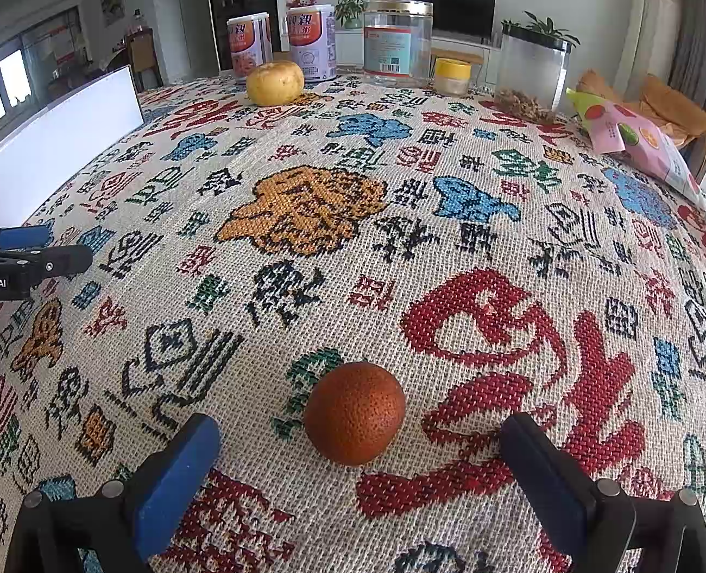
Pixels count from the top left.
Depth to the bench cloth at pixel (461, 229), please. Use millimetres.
164 mm
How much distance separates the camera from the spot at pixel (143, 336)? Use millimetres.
134 mm
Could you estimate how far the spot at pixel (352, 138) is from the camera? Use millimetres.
260 mm
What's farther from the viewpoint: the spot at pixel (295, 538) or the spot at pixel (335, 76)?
The spot at pixel (335, 76)
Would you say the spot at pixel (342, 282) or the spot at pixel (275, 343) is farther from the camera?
The spot at pixel (342, 282)
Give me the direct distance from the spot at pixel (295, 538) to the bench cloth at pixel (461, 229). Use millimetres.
155 mm
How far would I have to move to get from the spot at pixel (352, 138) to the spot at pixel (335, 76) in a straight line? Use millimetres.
244 mm
